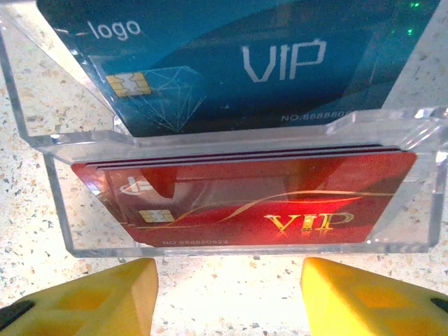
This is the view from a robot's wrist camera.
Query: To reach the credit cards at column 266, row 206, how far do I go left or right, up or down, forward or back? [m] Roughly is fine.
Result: 0.01 m to the right / 0.02 m up / 0.01 m forward
